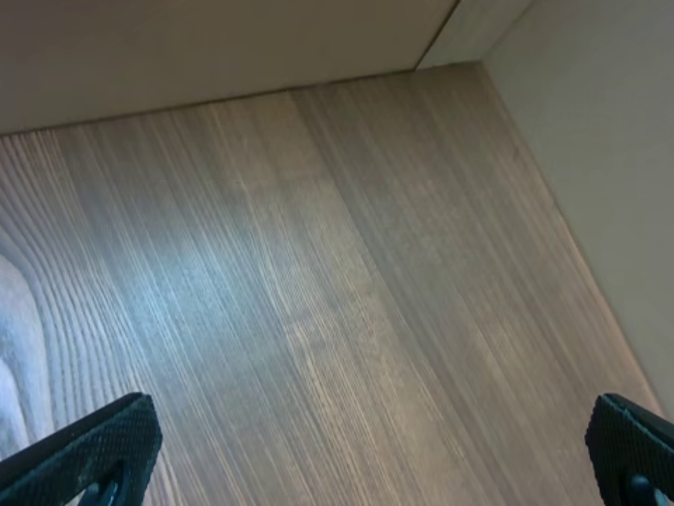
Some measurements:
Is the surface at (629, 447) nearer to the point the photo was taken from than the surface at (298, 121)? (Y/N)
Answer:
Y
Please report how much more distance separates the camera from the surface at (660, 214) than from the surface at (603, 471). Measure in cm.
Answer:
37.3
Pick the farther one: the surface at (181, 264) or the surface at (591, 51).
Answer:
surface at (591, 51)
how far away is the surface at (368, 118) from the camera in this shot
Measure in cm.
Answer:
52.3
